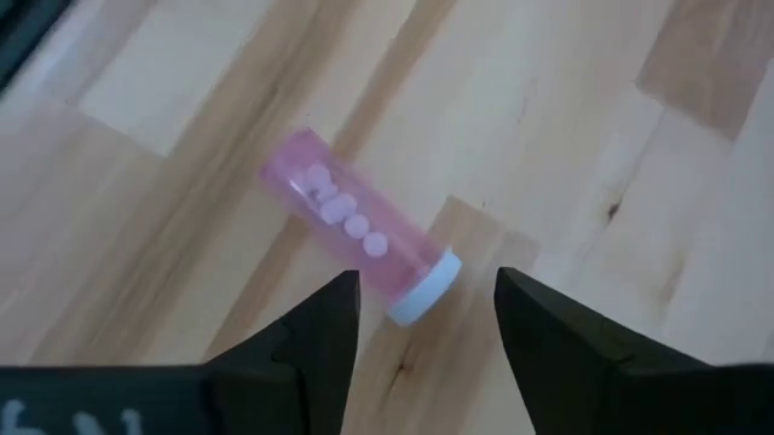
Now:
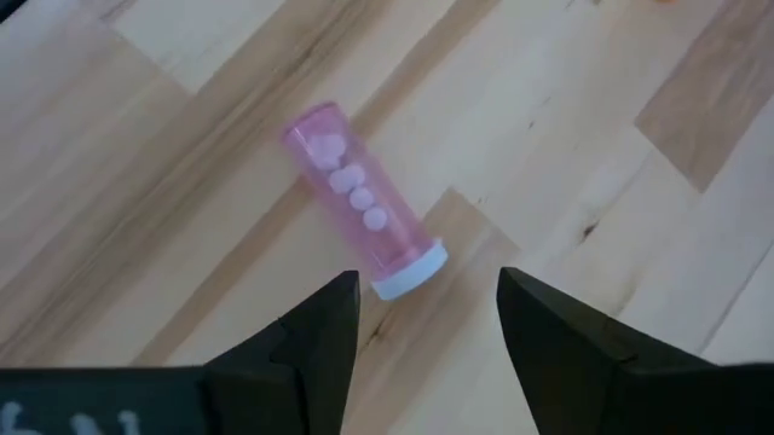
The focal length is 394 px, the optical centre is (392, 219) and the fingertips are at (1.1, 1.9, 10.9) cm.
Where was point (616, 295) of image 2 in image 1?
[660, 280]
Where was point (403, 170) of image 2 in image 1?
[397, 186]
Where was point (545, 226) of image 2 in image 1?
[562, 216]
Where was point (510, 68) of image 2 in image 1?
[487, 57]
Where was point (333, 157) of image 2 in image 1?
[319, 189]
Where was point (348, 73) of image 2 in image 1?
[320, 98]
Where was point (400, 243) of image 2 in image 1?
[408, 263]
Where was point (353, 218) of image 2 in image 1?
[353, 247]
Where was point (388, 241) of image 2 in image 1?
[395, 263]
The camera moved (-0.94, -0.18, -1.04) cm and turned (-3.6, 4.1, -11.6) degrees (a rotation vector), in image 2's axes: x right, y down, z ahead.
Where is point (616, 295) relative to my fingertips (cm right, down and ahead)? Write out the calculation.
Match in image 1: (660, 280)
Lens distortion: small, but the parallax is too slight for a reliable depth
Depth ≈ 16.0 cm
Right of the camera = (x - centre x) × depth / focal length = (616 - 392) × 16.0 / 394 = 9.1 cm
Down from the camera = (y - centre y) × depth / focal length = (295 - 219) × 16.0 / 394 = 3.1 cm
From the fingertips = (right, down, depth) - fingertips = (9.1, 3.1, 16.0) - (1.1, 1.9, 10.9) = (8.0, 1.2, 5.1) cm
Between the fingers? no
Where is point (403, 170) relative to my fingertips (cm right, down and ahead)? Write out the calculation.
Match in image 1: (397, 186)
Lens distortion: small
With the camera's turn undone = (397, 186) rotated by (3.6, -4.1, 11.6) degrees = (378, 160)
Shift in x = 378 - 403 = -25 px
Pixels from centre = 378 - 392 = -14 px
Depth = (focal length × move right - pixels from centre × move ahead) / shift = (394 × (-0.94) - (-14) × (-1.04)) / (-25) = (-370.36 - 14.56) / (-25) = -384.92 / (-25) = 15.4 cm
Right of the camera = (x - centre x) × depth / focal length = (403 - 392) × 15.4 / 394 = 0.4 cm
Down from the camera = (y - centre y) × depth / focal length = (170 - 219) × 15.4 / 394 = -1.9 cm
From the fingertips = (right, down, depth) - fingertips = (0.4, -1.9, 15.4) - (1.1, 1.9, 10.9) = (-0.7, -3.8, 4.5) cm
Between the fingers? no
